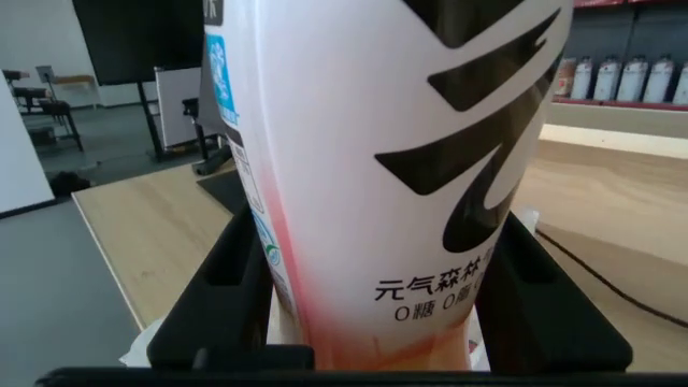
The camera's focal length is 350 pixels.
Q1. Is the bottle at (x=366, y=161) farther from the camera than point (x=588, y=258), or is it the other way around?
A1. Point (x=588, y=258)

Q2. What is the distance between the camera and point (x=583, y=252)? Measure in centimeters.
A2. About 42.8 cm

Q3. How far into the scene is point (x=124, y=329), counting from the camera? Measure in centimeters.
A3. About 158.6 cm

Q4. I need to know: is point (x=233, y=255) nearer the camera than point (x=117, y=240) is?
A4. Yes

